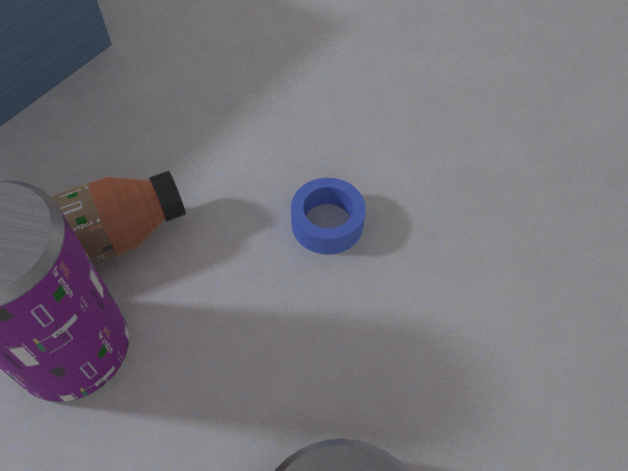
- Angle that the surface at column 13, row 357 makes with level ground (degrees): 90
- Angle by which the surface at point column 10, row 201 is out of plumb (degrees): 90
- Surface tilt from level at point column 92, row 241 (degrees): 62
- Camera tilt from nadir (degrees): 33
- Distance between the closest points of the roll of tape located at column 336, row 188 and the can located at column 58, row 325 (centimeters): 11.7
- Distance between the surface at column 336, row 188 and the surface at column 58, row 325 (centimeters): 19.3
